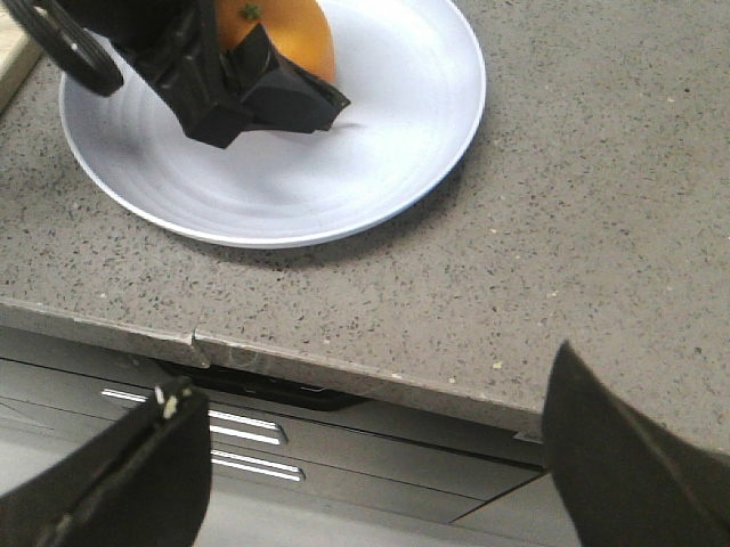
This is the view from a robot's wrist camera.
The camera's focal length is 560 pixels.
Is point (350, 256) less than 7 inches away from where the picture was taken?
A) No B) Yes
A) No
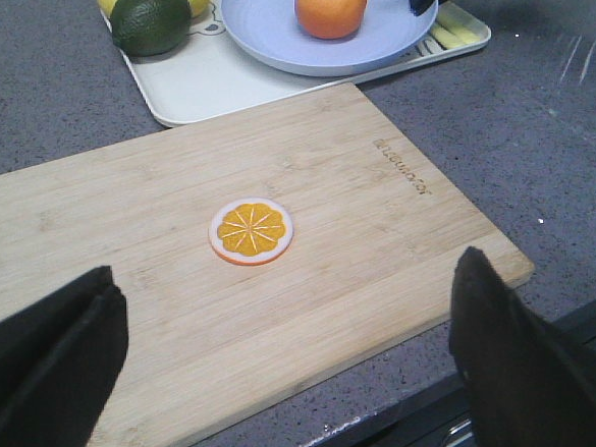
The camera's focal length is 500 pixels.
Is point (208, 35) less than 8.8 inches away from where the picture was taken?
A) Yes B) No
B) No
